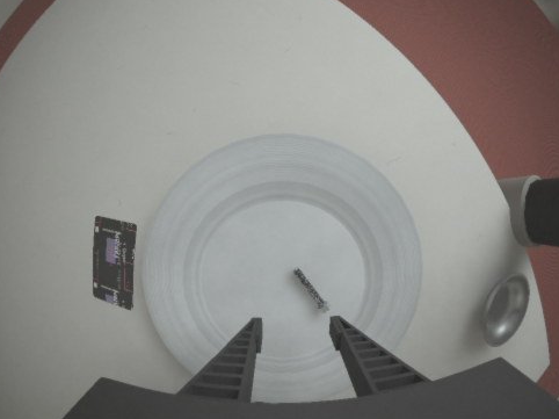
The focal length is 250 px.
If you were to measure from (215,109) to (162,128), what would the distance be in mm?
51

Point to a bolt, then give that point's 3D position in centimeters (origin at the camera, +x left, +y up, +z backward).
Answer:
[313,293], at (-2.7, -6.6, -18.8)

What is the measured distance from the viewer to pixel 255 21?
202 millimetres

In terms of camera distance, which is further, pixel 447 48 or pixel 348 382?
pixel 447 48

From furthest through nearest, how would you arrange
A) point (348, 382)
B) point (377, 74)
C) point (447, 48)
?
1. point (447, 48)
2. point (377, 74)
3. point (348, 382)

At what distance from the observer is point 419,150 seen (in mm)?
201

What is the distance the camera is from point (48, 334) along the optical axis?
0.195 metres

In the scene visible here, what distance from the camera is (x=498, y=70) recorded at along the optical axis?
1.053m

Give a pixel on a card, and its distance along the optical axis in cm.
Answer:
[114,261], 19.7 cm

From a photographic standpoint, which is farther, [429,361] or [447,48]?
[447,48]

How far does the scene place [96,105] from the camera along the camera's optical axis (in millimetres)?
200

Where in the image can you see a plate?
(254, 250)

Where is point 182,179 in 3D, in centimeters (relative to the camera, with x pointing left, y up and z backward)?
(7.6, 2.4, -18.3)

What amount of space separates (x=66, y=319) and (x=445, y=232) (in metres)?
0.430

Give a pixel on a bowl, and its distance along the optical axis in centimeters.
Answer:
[505, 309], 19.5 centimeters

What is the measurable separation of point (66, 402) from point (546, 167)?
8.399 feet

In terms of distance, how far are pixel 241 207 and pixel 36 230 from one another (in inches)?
10.58

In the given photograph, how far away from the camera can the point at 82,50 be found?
7.94 inches

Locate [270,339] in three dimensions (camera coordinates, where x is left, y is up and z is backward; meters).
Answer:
(0.008, -0.112, -0.193)

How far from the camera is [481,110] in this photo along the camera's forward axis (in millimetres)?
1045

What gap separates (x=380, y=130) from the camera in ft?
0.659
